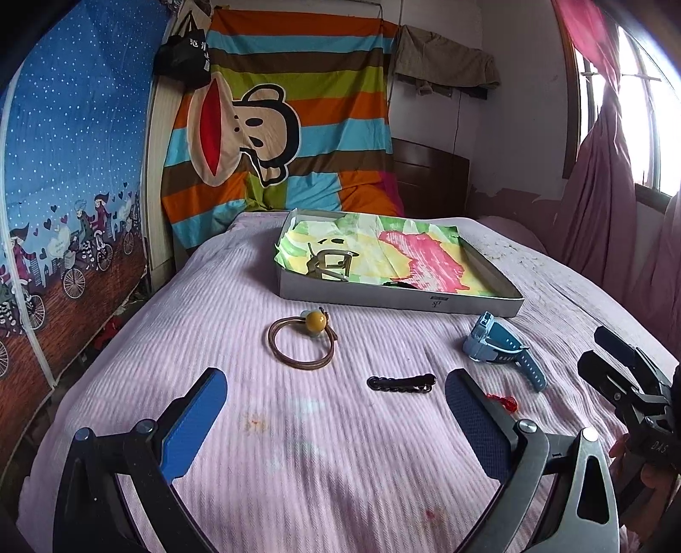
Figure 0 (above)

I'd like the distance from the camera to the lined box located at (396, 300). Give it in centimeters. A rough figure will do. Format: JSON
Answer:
{"answer_cm": 29}
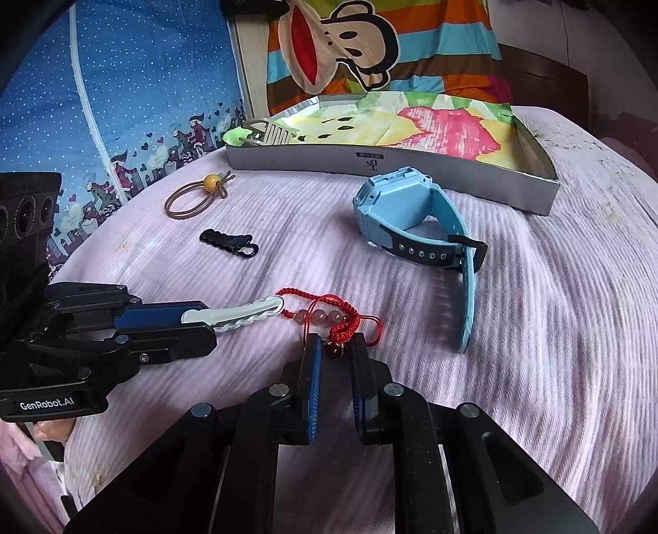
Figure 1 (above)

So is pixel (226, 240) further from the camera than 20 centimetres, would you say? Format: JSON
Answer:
{"answer": false}
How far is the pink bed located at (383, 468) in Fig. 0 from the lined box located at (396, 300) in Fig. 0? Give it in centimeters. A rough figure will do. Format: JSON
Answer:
{"answer_cm": 19}
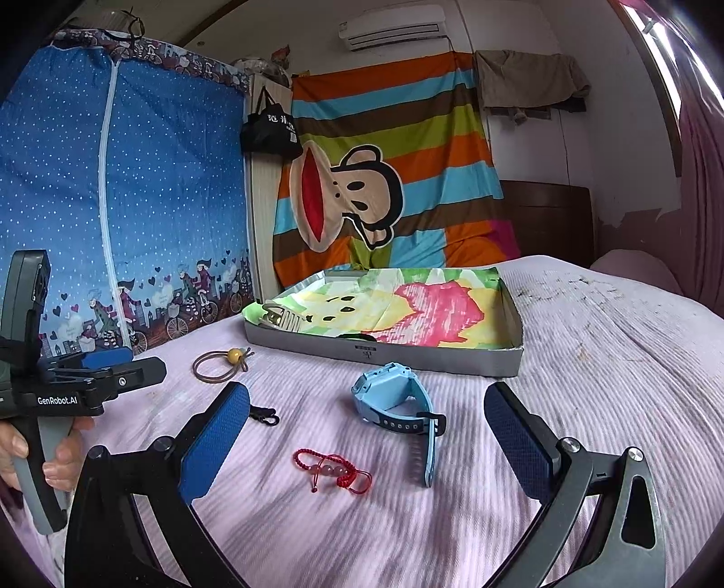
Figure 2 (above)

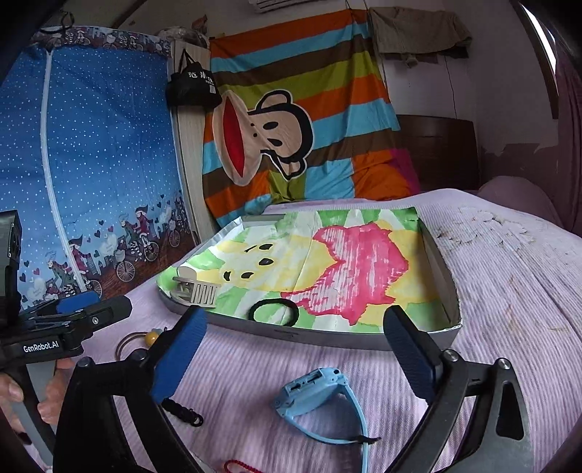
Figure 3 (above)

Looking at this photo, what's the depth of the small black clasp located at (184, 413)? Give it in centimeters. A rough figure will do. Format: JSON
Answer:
{"answer_cm": 13}
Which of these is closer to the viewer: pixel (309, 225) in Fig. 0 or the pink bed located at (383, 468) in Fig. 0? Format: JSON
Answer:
{"answer": "pink bed located at (383, 468) in Fig. 0"}
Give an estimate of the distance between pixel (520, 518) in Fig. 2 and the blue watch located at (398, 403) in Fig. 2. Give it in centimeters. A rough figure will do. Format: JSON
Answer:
{"answer_cm": 15}
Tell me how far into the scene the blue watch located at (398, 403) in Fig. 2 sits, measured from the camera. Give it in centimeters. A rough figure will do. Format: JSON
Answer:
{"answer_cm": 24}
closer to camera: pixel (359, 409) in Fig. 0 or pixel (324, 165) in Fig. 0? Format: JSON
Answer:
{"answer": "pixel (359, 409) in Fig. 0"}
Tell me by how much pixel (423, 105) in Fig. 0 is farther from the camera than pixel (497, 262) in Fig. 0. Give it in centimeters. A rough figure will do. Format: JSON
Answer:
{"answer_cm": 95}
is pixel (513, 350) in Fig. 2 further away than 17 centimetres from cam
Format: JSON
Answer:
{"answer": true}
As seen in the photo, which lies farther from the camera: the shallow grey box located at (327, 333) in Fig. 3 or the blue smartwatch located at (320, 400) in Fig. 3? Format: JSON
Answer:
{"answer": "shallow grey box"}
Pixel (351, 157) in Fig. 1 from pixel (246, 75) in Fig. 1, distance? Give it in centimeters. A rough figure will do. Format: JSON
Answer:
{"answer_cm": 131}
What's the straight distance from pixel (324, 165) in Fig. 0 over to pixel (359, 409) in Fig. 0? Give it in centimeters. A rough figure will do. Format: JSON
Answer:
{"answer_cm": 140}
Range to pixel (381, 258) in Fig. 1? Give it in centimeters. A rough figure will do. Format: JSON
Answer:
{"answer_cm": 14}
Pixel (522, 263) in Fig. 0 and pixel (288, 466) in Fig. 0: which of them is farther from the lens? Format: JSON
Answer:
{"answer": "pixel (522, 263) in Fig. 0"}
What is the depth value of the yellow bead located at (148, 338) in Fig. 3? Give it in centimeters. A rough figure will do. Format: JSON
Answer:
{"answer_cm": 19}
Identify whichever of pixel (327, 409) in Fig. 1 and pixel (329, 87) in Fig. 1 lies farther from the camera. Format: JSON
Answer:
{"answer": "pixel (329, 87) in Fig. 1"}
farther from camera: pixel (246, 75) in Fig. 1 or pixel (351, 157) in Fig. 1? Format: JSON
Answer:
{"answer": "pixel (246, 75) in Fig. 1"}
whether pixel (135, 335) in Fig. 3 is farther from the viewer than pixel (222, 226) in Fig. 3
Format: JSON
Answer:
{"answer": false}
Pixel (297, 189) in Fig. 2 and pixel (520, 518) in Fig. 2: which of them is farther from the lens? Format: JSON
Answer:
{"answer": "pixel (297, 189) in Fig. 2"}
